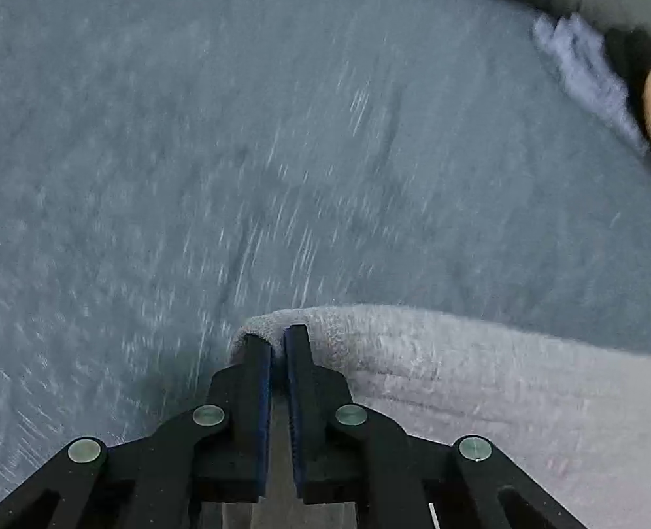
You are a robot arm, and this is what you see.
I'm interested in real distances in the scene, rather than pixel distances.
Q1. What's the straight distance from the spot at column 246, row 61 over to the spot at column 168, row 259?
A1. 18.3 cm

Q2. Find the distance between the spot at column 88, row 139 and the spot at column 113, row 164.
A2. 3.1 cm

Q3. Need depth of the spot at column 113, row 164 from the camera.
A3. 22.0 cm

